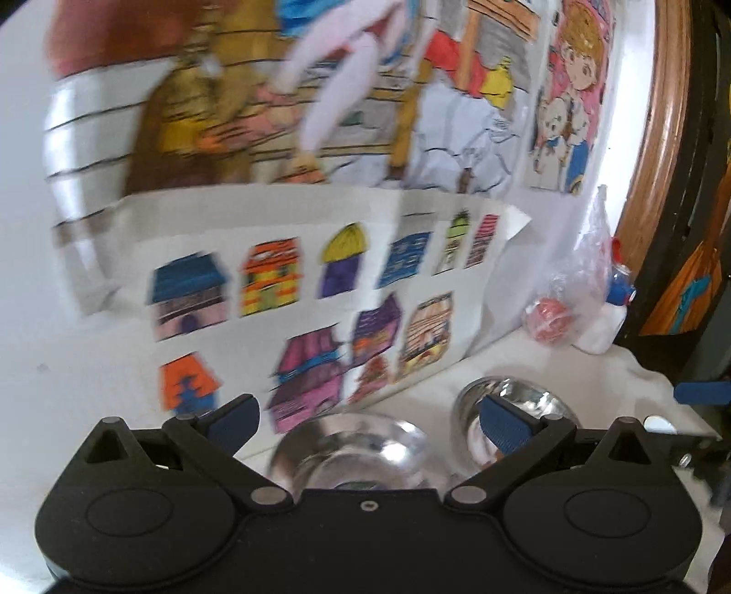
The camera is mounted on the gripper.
At what distance from the camera does point (182, 207) appear? Round it.
~15 centimetres
Depth reading at point (231, 470)? Round it.
~7 centimetres
how far away is point (633, 410) from the camera in this shot
Round it.
~39 centimetres
Along the viewing direction, how far away is point (655, 352)? Round it.
~83 centimetres
Say which is nearer to the lens: point (484, 162) or point (380, 407).
point (484, 162)
